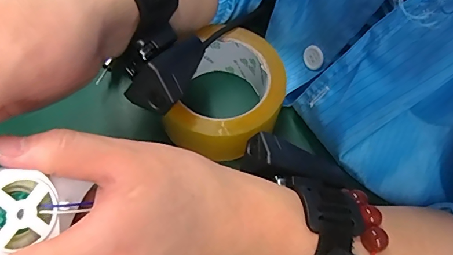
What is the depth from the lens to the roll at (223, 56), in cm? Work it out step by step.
Edge pixels: (265, 39), (193, 151)
True size across the view ~ 11.1 cm
Size in pixels = sqrt((265 - 193)**2 + (151 - 39)**2) = 133 px
Focal length ~ 390 px
Depth = focal length * true size / size in pixels = 390 * 11.1 / 133 = 32.5 cm
